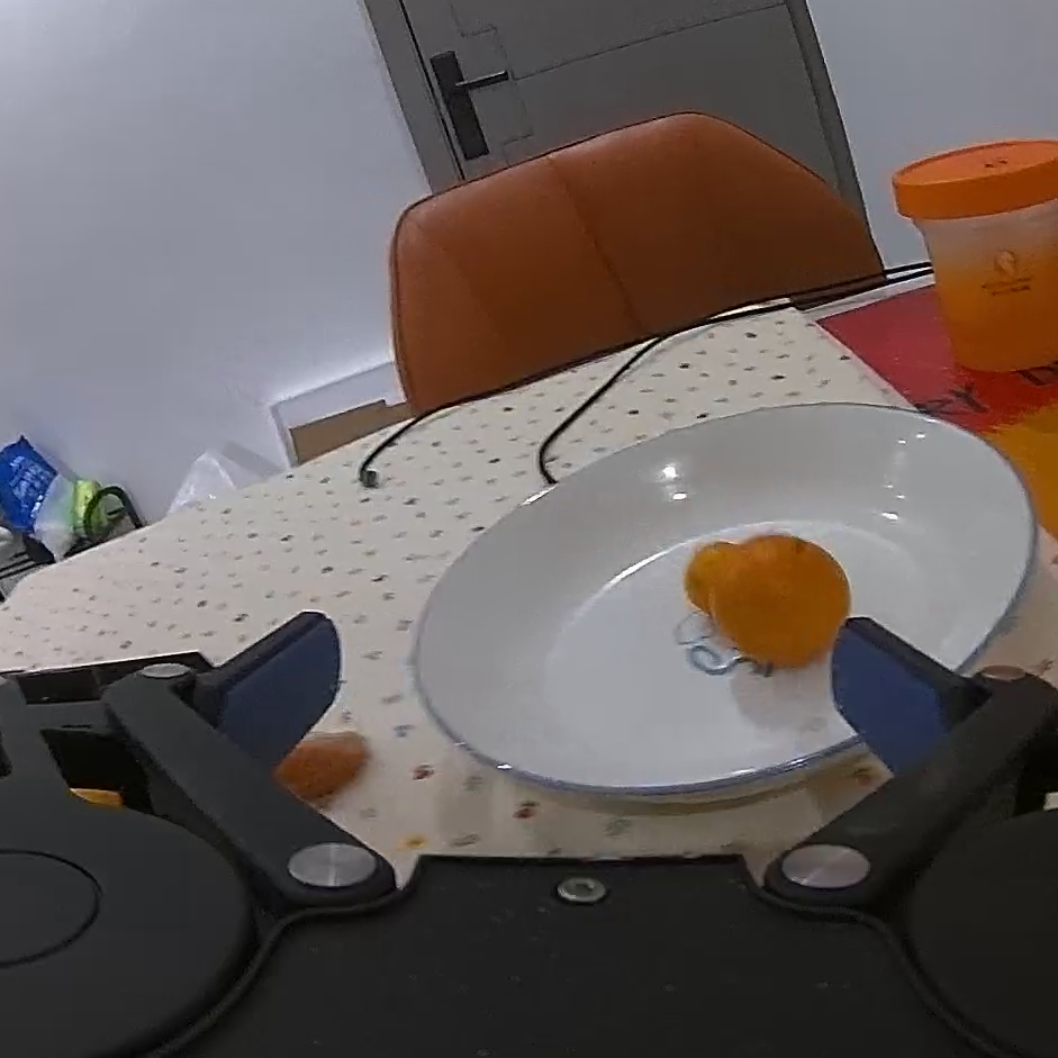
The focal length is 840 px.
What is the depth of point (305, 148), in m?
1.642
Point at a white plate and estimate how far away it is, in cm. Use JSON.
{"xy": [567, 657], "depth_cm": 29.2}
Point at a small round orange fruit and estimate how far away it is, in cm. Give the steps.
Pixel: (779, 596)
Edges: (747, 655), (808, 541)
Size in pixels = √((808 − 747)² + (655 − 541)²) = 129 px
Actual size ≈ 4.0 cm
Distance = focal length × actual size ÷ size in pixels = 840 × 4.0 ÷ 129 = 26.0 cm
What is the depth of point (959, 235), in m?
0.377
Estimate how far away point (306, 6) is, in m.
1.540
